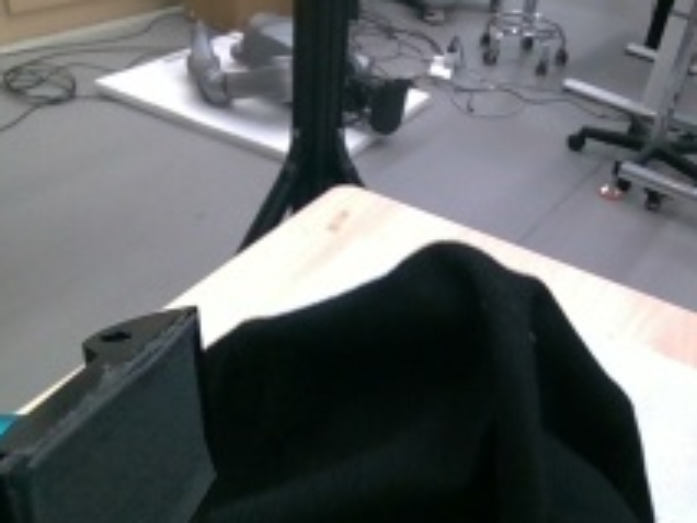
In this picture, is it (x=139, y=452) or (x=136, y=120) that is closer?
(x=139, y=452)

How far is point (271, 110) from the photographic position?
231.1cm

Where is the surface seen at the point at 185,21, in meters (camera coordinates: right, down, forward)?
(-0.632, -0.953, 3.010)

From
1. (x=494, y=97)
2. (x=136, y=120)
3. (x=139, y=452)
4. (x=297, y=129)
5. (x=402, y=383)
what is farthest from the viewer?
(x=494, y=97)

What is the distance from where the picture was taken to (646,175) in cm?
203.7

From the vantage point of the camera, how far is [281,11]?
299.6 centimetres

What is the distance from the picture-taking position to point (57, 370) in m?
1.40

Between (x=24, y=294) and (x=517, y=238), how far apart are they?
3.791 feet

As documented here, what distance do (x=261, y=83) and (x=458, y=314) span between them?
7.223 feet

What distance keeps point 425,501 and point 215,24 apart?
298.5cm

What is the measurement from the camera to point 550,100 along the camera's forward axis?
268.1cm

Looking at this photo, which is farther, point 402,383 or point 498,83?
point 498,83

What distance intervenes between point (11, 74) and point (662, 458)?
8.122ft

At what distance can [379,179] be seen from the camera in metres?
2.07

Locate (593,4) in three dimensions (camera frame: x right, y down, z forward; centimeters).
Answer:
(136.1, -142.2, 386.7)

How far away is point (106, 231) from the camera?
1.78 metres

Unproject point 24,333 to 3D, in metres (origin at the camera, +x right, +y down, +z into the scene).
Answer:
(-0.622, 0.144, 1.475)

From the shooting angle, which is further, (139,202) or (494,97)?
(494,97)

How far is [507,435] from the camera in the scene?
0.12 m

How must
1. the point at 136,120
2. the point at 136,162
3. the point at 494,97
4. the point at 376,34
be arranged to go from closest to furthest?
the point at 136,162, the point at 136,120, the point at 494,97, the point at 376,34

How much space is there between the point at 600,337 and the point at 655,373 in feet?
0.19

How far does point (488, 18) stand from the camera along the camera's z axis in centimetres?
338.8

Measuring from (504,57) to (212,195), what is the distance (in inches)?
64.95
